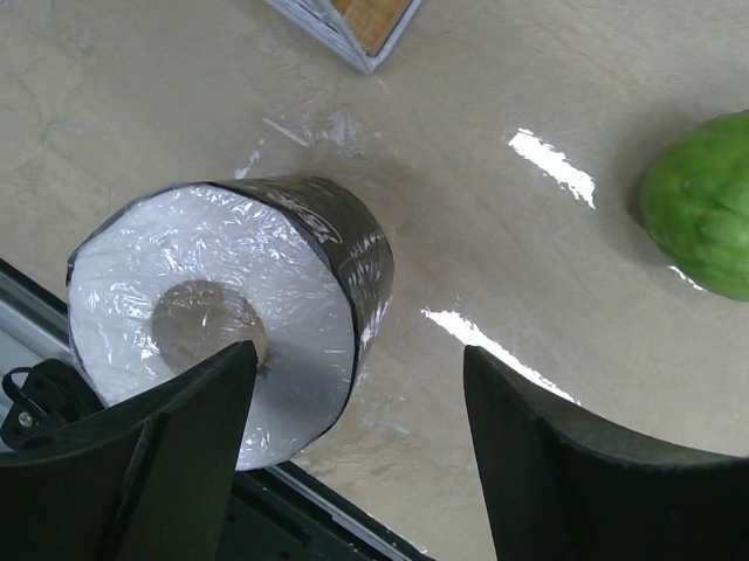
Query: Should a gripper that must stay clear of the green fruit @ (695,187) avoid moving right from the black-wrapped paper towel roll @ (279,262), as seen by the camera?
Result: Yes.
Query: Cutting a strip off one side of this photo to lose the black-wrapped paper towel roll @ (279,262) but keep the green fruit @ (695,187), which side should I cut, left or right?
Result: Left.
